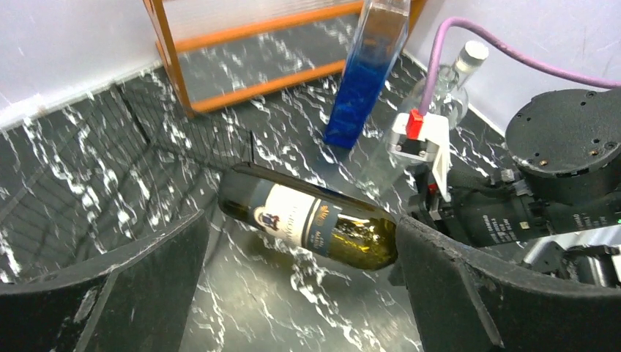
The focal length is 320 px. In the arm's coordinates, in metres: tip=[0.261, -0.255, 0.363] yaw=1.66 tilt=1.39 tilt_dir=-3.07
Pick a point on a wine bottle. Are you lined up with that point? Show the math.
Wine bottle: at (324, 221)
Going straight down, the gripper lands at: (270, 310)
Offset right in the image ≈ 0.047 m
Offset up in the image ≈ 0.068 m
Image right, in the arm's axes = (cos(yaw), sin(yaw)) = (cos(1.66), sin(1.66)) = (-0.089, 0.996)
Image up, in the arm's axes = (-sin(yaw), cos(yaw)) = (-0.996, -0.089)
Move = offset right × image right + offset up × image up = 0.047 × (-0.089, 0.996) + 0.068 × (-0.996, -0.089) = (-0.072, 0.041) m
Goal = tip + move = (0.261, -0.255) + (-0.072, 0.041) = (0.189, -0.214) m
Length of the move = √((-0.072)² + 0.041²) = 0.083 m
Lined up (within 0.02 m)? 0.083 ≥ 0.02, so no
